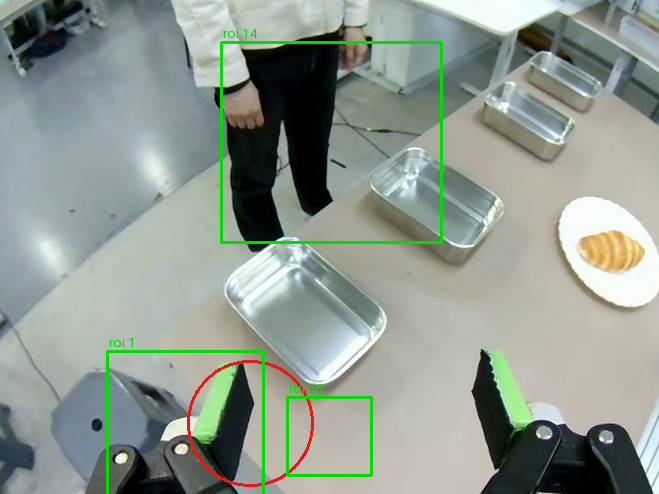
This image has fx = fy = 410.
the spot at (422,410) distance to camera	45 centimeters
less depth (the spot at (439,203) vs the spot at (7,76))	The spot at (439,203)
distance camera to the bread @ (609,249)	54 centimeters
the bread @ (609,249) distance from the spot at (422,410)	40 centimeters
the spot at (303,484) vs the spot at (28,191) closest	The spot at (303,484)
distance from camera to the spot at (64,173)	199 centimeters
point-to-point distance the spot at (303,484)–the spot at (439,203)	45 centimeters
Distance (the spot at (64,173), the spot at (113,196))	48 centimeters
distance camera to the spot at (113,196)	188 centimeters
